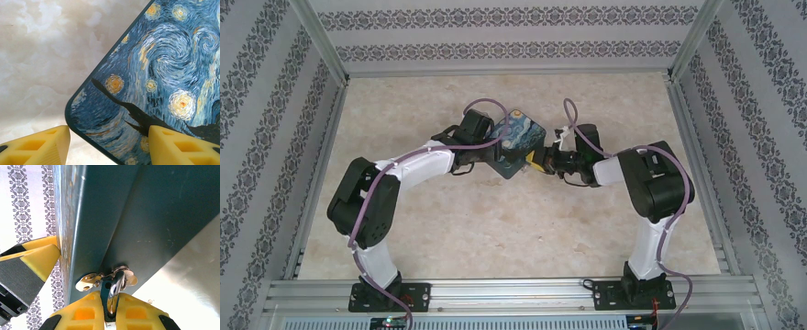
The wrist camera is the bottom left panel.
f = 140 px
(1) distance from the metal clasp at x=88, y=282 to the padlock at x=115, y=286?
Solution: 2.3 centimeters
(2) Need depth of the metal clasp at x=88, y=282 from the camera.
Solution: 8.5 centimeters
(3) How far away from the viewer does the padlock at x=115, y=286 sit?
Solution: 7.0 centimeters
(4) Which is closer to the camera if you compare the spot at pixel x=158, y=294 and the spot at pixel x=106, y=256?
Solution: the spot at pixel x=106, y=256
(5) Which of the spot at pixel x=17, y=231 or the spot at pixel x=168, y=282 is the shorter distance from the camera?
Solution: the spot at pixel x=168, y=282
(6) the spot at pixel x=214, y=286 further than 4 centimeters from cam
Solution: yep
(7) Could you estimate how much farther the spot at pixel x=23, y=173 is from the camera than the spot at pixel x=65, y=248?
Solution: 50.9 centimeters
